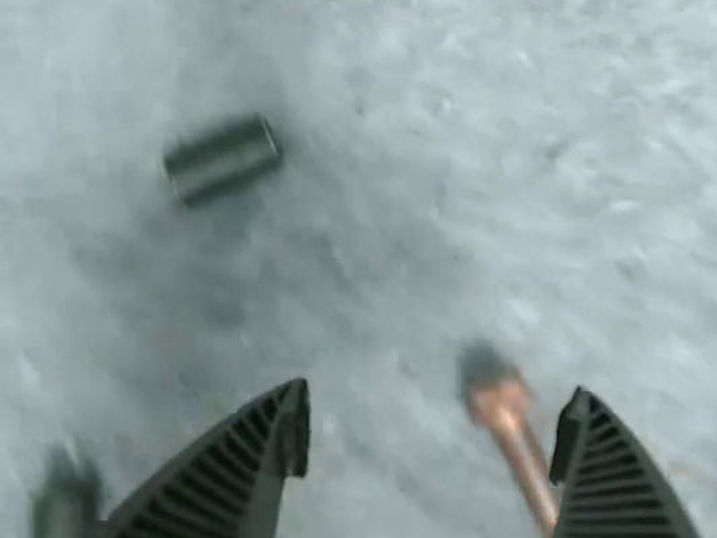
[request] Is the point at <50, 141> at less than 9.8 centimetres from the camera? True or false?
[reply] False.
[request] Can you estimate how far the point at <377, 179> is from the point at <50, 141>?
[reply] Just about 11 centimetres.
[request] how far away is the point at <62, 264> from the point at <491, 367>
[reply] I get 14 centimetres.
[request] Find the distance between the point at <319, 463> and the camera.
[reply] 18 centimetres or so.
